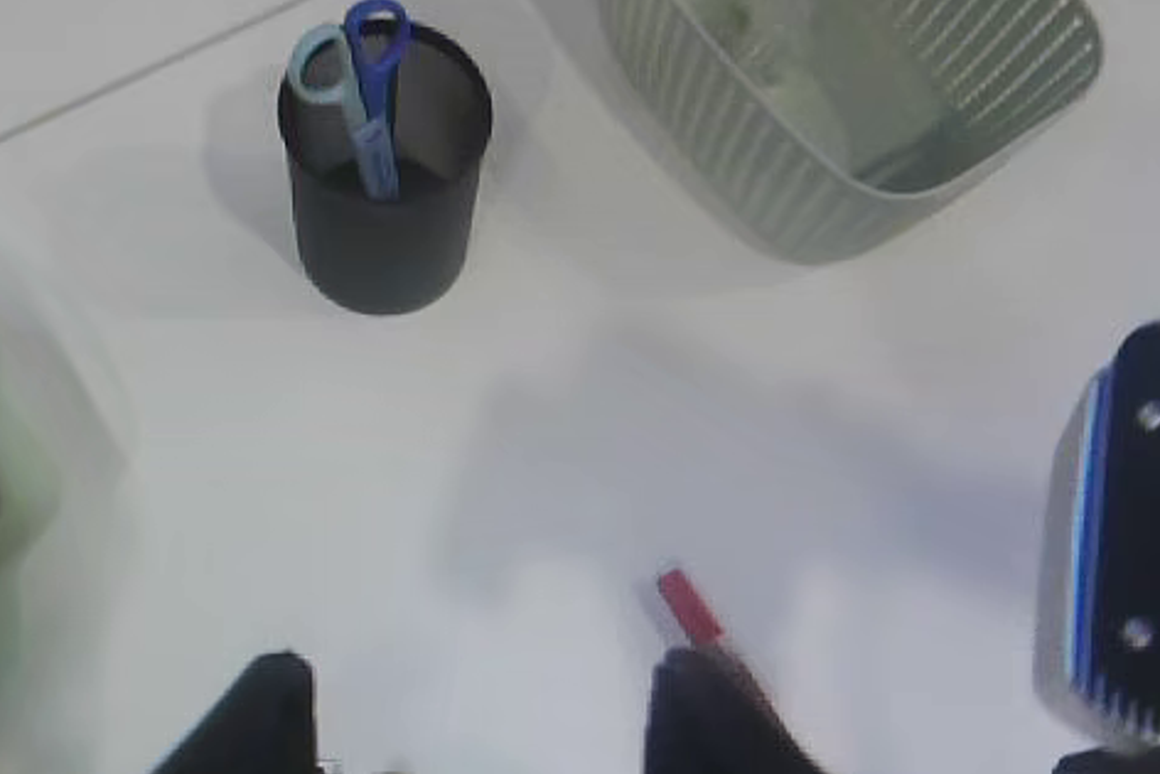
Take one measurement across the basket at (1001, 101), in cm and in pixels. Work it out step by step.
Real span ~ 20.7 cm
Edge pixels: (615, 66), (1099, 66)
Apparent span = 1099 - 615 = 484 px
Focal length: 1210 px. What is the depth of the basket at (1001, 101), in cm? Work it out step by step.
Depth = focal length * real span / apparent span = 1210 * 20.7 / 484 = 51.8 cm
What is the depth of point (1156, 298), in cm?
57.6
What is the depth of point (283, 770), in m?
0.100
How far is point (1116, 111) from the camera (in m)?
0.609
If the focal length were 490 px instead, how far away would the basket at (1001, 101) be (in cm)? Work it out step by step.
Depth = focal length * real span / apparent span = 490 * 20.7 / 484 = 21.0 cm
